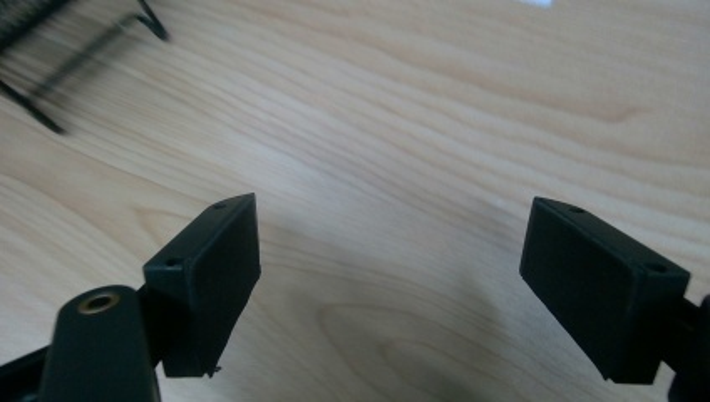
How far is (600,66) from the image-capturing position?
0.160 meters

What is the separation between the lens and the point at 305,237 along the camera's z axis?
0.429 ft

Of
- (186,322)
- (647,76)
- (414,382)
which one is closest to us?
(186,322)

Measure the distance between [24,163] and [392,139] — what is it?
0.491 ft

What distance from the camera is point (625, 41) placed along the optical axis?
0.166 metres

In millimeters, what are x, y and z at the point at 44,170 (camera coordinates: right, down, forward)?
(-124, -13, 145)

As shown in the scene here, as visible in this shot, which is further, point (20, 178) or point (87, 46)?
point (87, 46)

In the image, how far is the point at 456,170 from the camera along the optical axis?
0.460 feet

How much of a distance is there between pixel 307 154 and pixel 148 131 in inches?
2.72

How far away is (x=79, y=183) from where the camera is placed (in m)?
0.142

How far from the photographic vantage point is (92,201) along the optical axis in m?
0.139

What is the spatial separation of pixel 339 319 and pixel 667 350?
0.082m

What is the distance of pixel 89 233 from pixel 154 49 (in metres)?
0.093

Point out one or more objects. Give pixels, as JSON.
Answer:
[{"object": "basket", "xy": [20, 15]}]

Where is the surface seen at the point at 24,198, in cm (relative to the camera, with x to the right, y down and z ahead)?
(-12.8, -0.1, 14.0)

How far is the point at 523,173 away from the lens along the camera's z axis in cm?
13.9

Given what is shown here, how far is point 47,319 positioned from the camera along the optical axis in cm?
12.0

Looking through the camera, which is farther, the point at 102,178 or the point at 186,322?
the point at 102,178
